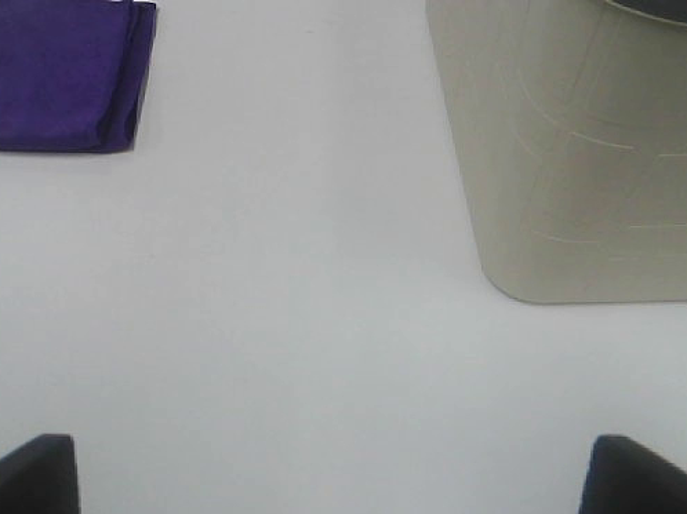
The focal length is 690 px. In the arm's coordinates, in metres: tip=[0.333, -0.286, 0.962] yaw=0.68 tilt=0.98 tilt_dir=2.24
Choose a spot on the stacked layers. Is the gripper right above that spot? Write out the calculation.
Stacked layers: at (141, 70)
Where the gripper would land: below the image
Offset right in the image: about -0.125 m
Offset up in the image: about 0.379 m
Image right, in the arm's axes = (cos(yaw), sin(yaw)) = (cos(0.68), sin(0.68)) = (0.778, 0.629)
Image up, in the arm's axes = (-sin(yaw), cos(yaw)) = (-0.629, 0.778)
Move = offset right * image right + offset up * image up = -0.125 * (0.778, 0.629) + 0.379 * (-0.629, 0.778) = (-0.336, 0.216) m
Goal = tip + move = (0.333, -0.286) + (-0.336, 0.216) = (-0.003, -0.070) m
Length of the move = sqrt((-0.336)^2 + 0.216^2) = 0.399 m
Lined up (within 0.02 m)? 0.399 >= 0.02, so no
